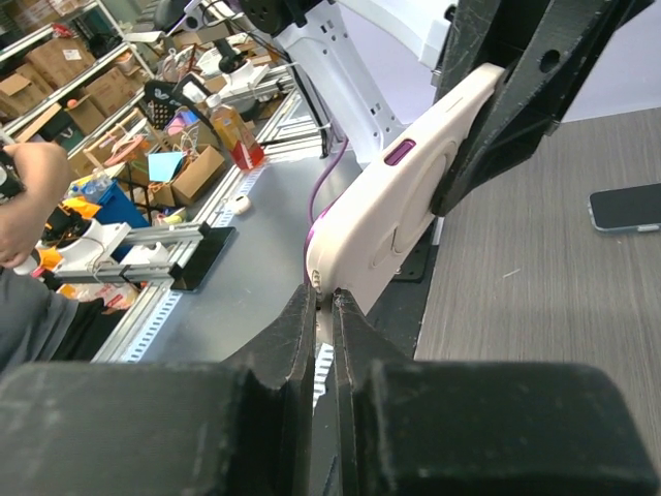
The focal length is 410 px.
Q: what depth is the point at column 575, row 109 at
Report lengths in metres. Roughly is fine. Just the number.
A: 0.70
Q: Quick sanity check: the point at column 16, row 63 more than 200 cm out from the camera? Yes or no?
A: yes
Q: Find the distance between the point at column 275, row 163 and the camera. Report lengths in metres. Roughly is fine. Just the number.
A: 0.97
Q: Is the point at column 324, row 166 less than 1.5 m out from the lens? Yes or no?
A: yes
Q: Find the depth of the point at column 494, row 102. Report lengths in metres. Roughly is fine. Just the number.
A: 0.19
